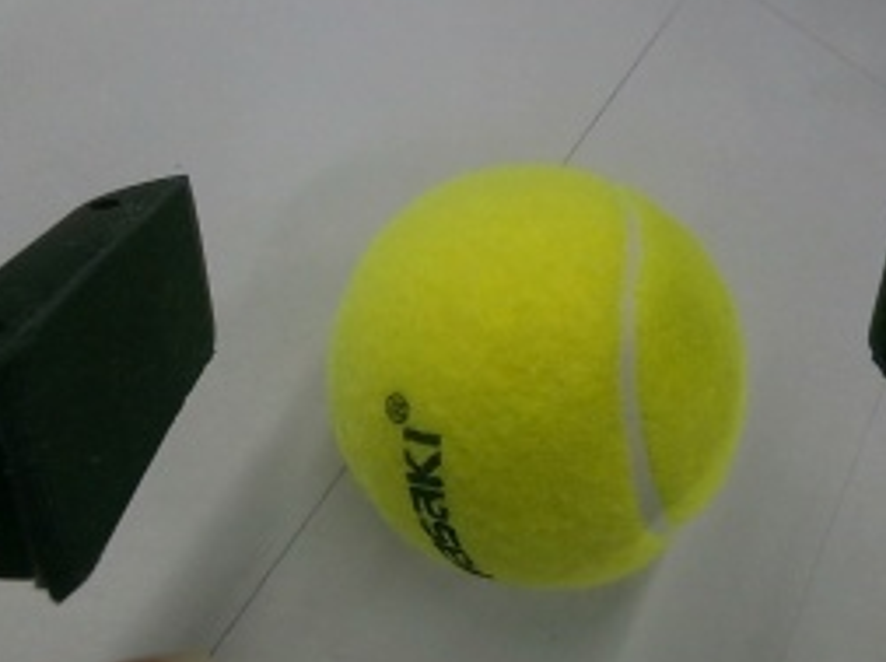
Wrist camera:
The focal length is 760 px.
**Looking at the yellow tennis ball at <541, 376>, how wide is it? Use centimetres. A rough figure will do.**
I'd put it at 6 cm.

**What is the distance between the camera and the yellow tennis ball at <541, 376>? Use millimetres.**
94 mm or so.

